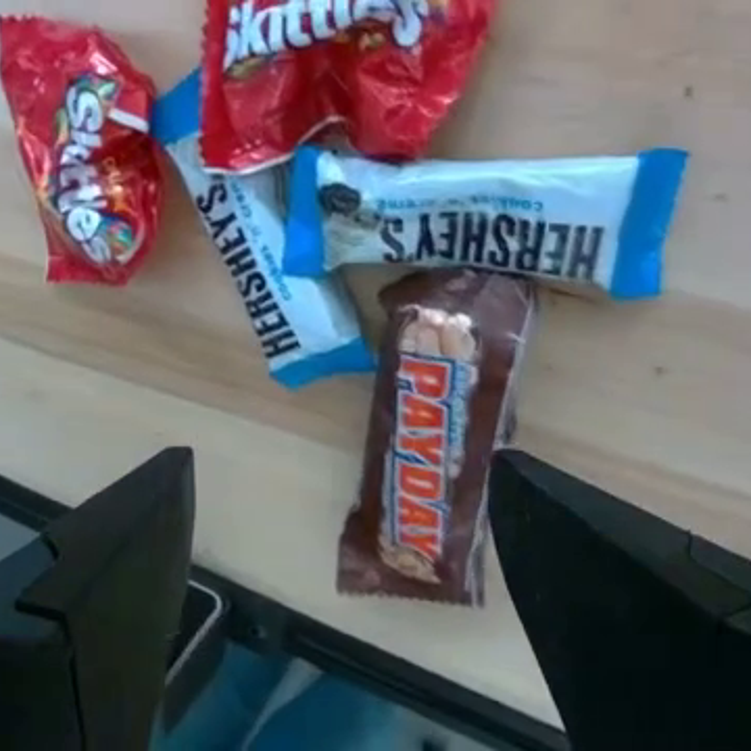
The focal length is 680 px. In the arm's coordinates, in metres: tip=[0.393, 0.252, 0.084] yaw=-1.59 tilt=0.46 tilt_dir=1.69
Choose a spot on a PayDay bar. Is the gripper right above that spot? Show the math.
PayDay bar: pixel (434, 430)
Going straight down, the gripper lands at: (459, 347)
Error right in the image ≈ -0.004 m
Error up in the image ≈ -0.022 m
Image right, in the arm's axes = (cos(yaw), sin(yaw)) = (cos(-1.59), sin(-1.59)) = (-0.019, -1.000)
Image up, in the arm's axes = (-sin(yaw), cos(yaw)) = (1.000, -0.019)
Move = error right × image right + error up × image up = -0.004 × (-0.019, -1.000) + (-0.022) × (1.000, -0.019) = (-0.022, 0.004) m
New position = tip + move = (0.393, 0.252) + (-0.022, 0.004) = (0.371, 0.256) m
Distance to move = √((-0.022)² + 0.004²) = 0.022 m
Lined up (within 0.02 m)? 0.022 ≥ 0.02, so no
